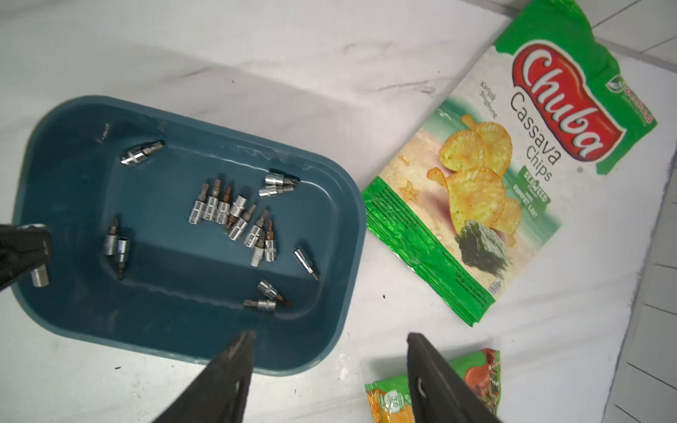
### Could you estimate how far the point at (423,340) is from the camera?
Approximately 86 millimeters.

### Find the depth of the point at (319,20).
Approximately 235 millimeters.

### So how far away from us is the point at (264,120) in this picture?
Approximately 236 millimeters.

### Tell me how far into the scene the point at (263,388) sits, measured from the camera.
Approximately 252 millimeters.

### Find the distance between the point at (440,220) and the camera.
Approximately 241 millimeters.

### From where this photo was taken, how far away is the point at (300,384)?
Approximately 255 millimeters.

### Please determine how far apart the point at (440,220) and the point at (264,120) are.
Approximately 200 millimeters.

